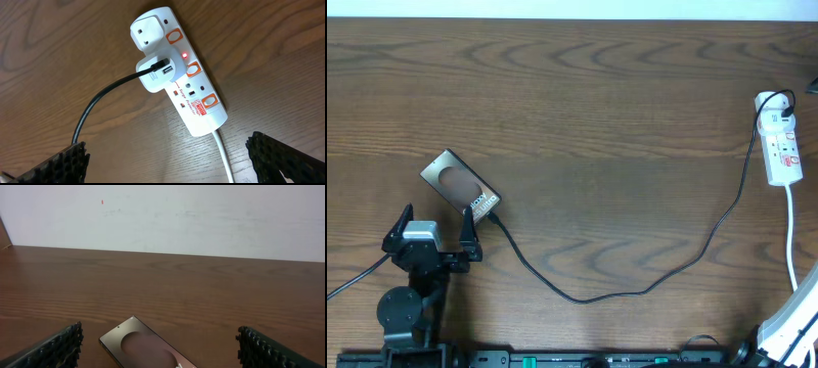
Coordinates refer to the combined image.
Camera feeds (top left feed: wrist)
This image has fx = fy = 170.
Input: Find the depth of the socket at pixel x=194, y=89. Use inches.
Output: 9.7 inches, roughly.
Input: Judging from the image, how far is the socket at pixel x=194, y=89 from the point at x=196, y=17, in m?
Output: I'd say 0.106 meters.
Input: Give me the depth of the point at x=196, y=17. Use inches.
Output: Maybe 9.5 inches.
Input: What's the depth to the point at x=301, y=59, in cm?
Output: That's 21.9 centimeters.
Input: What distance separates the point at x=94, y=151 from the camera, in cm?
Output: About 38.5 centimeters from the camera.
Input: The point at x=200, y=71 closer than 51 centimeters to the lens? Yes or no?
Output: Yes.
